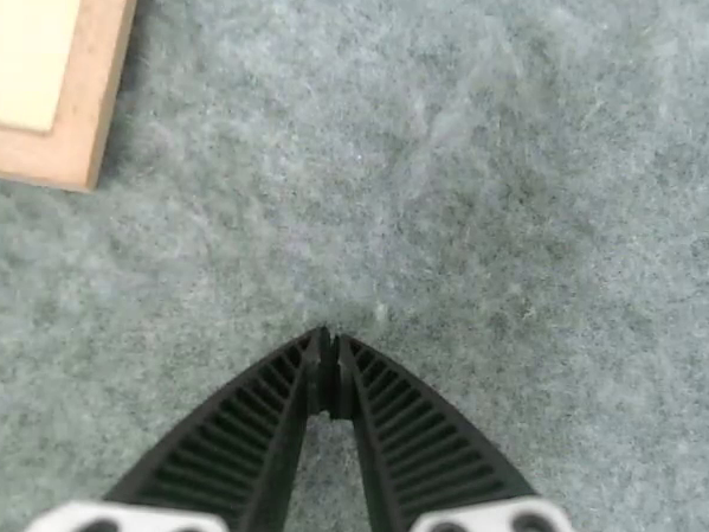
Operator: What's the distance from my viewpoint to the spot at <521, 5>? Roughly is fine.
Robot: about 6 in
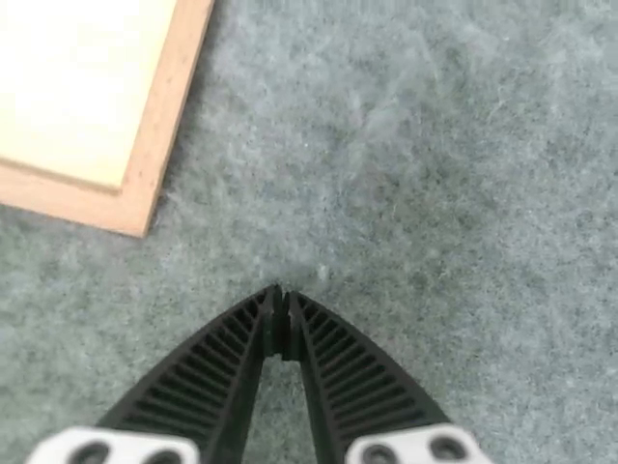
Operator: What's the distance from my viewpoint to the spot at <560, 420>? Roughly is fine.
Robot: about 6 in
